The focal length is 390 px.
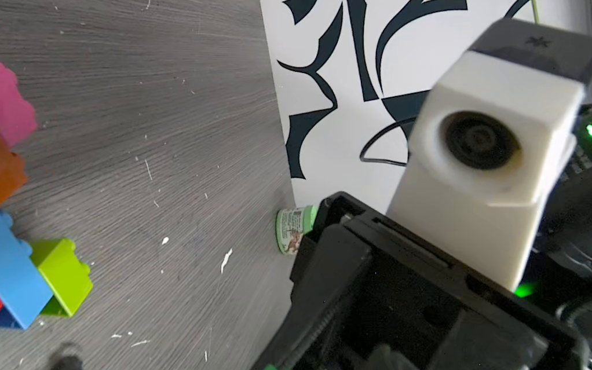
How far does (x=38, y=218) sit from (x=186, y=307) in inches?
6.59

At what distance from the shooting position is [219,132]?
433mm

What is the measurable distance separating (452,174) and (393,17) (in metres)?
0.567

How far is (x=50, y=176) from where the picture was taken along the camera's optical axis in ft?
0.670

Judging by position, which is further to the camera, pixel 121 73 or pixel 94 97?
pixel 121 73

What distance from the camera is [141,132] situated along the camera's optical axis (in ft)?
0.954

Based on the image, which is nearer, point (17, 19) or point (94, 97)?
point (17, 19)

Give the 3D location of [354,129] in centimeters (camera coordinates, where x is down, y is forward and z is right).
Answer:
(-9.0, 68.5, 9.1)

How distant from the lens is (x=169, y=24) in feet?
1.132

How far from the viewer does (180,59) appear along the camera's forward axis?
36.0 centimetres

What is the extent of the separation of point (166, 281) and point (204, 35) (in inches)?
10.06

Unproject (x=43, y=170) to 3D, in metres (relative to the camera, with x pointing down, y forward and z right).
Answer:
(-0.008, 0.200, -0.145)

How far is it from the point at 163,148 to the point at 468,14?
50.6cm

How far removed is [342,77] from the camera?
670 mm

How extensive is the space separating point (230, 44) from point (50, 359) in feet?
1.291

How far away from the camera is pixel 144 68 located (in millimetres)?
301

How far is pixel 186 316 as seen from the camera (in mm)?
333

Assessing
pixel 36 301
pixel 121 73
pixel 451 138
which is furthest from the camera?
pixel 121 73

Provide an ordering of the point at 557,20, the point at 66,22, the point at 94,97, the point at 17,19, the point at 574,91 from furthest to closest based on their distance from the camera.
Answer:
1. the point at 557,20
2. the point at 94,97
3. the point at 66,22
4. the point at 17,19
5. the point at 574,91

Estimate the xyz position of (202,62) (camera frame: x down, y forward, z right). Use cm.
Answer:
(-12.6, 40.4, -10.3)

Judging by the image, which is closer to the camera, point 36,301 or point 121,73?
point 36,301

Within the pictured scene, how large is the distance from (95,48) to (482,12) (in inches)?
21.94

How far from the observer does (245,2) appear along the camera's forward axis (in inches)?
21.96
